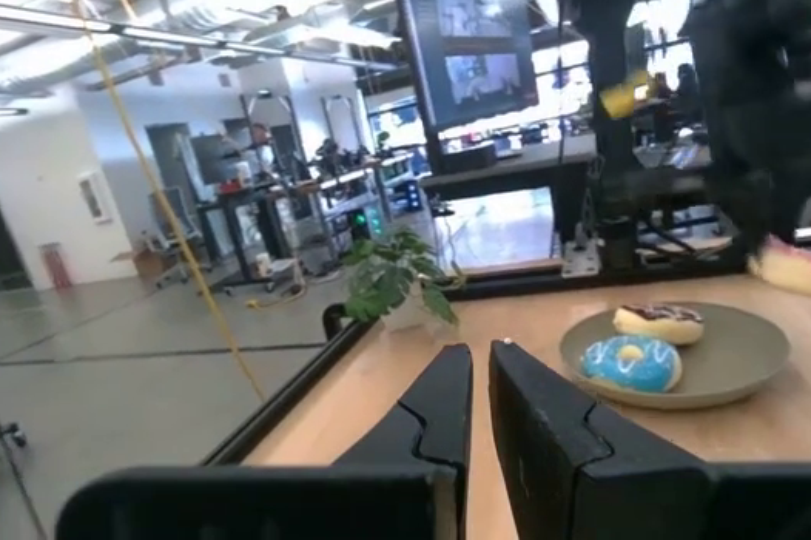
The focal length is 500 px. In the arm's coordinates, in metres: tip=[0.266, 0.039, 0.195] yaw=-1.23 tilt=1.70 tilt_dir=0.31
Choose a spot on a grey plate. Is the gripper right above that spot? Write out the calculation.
Grey plate: pixel (733, 369)
Spot straight below the gripper: below the image
Gap right in the image ≈ 0.222 m
Gap up in the image ≈ 0.298 m
Image right, in the arm's axes = (cos(yaw), sin(yaw)) = (cos(-1.23), sin(-1.23)) = (0.334, -0.942)
Image up, in the arm's axes = (-sin(yaw), cos(yaw)) = (0.942, 0.334)
Move = gap right × image right + gap up × image up = 0.222 × (0.334, -0.942) + 0.298 × (0.942, 0.334) = (0.355, -0.110) m
Goal = tip + move = (0.266, 0.039) + (0.355, -0.110) = (0.621, -0.071) m
Distance to move = √(0.355² + (-0.110)²) = 0.372 m
Lined up (within 0.02 m)? 0.372 ≥ 0.02, so no
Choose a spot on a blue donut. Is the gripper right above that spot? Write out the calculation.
Blue donut: pixel (628, 360)
Spot straight below the gripper: below the image
Gap right in the image ≈ 0.137 m
Gap up in the image ≈ 0.308 m
Image right, in the arm's axes = (cos(yaw), sin(yaw)) = (cos(-1.23), sin(-1.23)) = (0.334, -0.942)
Image up, in the arm's axes = (-sin(yaw), cos(yaw)) = (0.942, 0.334)
Move = gap right × image right + gap up × image up = 0.137 × (0.334, -0.942) + 0.308 × (0.942, 0.334) = (0.336, -0.026) m
Goal = tip + move = (0.266, 0.039) + (0.336, -0.026) = (0.602, 0.013) m
Distance to move = √(0.336² + (-0.026)²) = 0.337 m
Lined up (within 0.02 m)? 0.337 ≥ 0.02, so no
